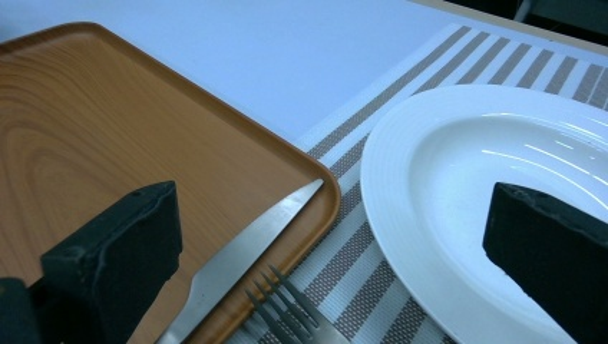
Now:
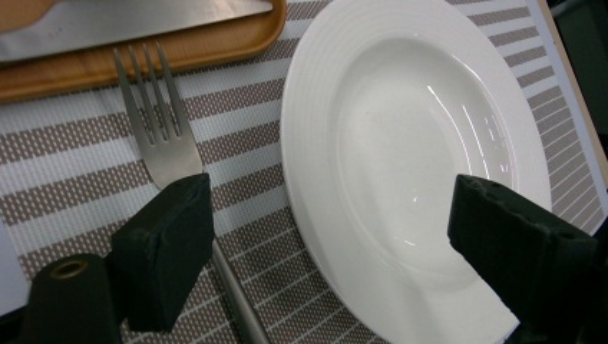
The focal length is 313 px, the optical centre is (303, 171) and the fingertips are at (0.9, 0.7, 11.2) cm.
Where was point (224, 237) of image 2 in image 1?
out of view
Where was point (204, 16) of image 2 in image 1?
[283, 220]
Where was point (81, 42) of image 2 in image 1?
[217, 296]
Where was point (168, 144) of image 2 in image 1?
[313, 339]
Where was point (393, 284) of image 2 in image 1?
out of view
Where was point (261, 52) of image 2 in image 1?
[337, 217]
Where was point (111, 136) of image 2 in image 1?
out of view
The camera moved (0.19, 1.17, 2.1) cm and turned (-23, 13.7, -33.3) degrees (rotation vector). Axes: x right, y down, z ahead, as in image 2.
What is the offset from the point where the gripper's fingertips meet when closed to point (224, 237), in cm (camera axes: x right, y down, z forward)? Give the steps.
In image 1: out of view, so can't triangulate
Depth by eye ≈ 14.7 cm
Right of the camera = (x - centre x) × depth / focal length = (224 - 303) × 14.7 / 313 = -3.7 cm
Down from the camera = (y - centre y) × depth / focal length = (237 - 171) × 14.7 / 313 = 3.1 cm
From the fingertips = (right, down, depth) - fingertips = (-3.7, 3.1, 14.7) - (0.9, 0.7, 11.2) = (-4.6, 2.4, 3.5) cm
Between the fingers? no
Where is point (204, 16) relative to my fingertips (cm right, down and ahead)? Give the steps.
In image 1: (283, 220)
Lens distortion: small
Without the rotation = (283, 220) rotated by (23, -13.7, 33.3) degrees = (219, 54)
Shift in y = 54 - 16 = 38 px
Pixels from centre = 54 - 171 = -117 px
Depth = (focal length × move down - pixels from centre × move ahead) / shift = (313 × 1.17 - (-117) × 2.1) / 38 = (366.21 - (-245.7)) / 38 = 611.91 / 38 = 16.1 cm
Right of the camera = (x - centre x) × depth / focal length = (204 - 303) × 16.1 / 313 = -5.1 cm
Down from the camera = (y - centre y) × depth / focal length = (16 - 171) × 16.1 / 313 = -8.0 cm
From the fingertips = (right, down, depth) - fingertips = (-5.1, -8.0, 16.1) - (0.9, 0.7, 11.2) = (-6.0, -8.7, 4.9) cm
Between the fingers? no
